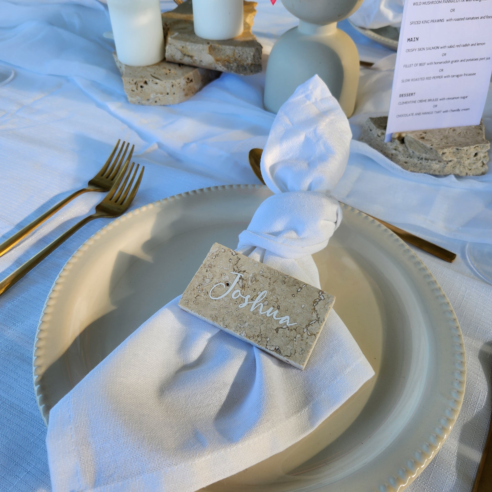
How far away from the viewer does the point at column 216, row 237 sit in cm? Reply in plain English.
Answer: From the lens, the point at column 216, row 237 is about 54.5 centimetres away.
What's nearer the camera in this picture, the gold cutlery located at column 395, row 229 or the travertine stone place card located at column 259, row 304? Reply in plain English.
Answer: Comparing the gold cutlery located at column 395, row 229 with the travertine stone place card located at column 259, row 304, the nearer to the camera is the travertine stone place card.
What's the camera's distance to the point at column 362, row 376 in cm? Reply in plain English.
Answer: The distance between the lens and the point at column 362, row 376 is 42.0 centimetres.
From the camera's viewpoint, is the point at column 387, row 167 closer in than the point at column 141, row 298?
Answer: no
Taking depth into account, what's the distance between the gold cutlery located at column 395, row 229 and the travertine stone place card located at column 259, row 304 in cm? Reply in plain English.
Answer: The segment joining the gold cutlery located at column 395, row 229 and the travertine stone place card located at column 259, row 304 has a length of 18.7 centimetres.
